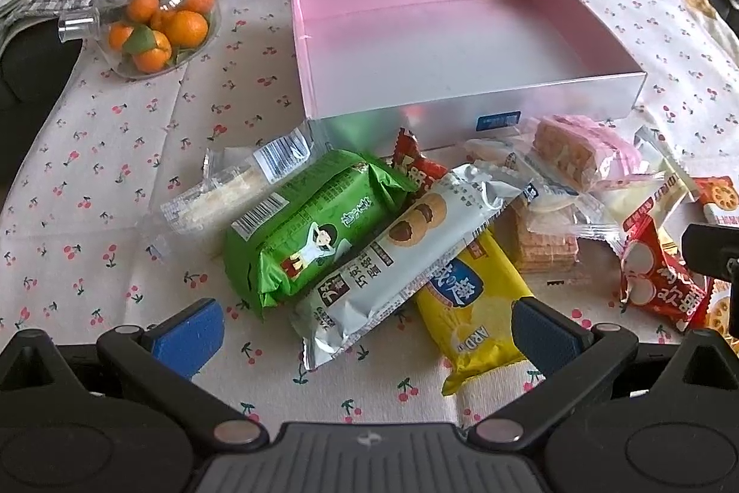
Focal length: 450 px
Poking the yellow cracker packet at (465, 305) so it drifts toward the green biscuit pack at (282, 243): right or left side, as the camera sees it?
right

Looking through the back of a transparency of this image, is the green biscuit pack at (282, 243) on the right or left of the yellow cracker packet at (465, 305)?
right

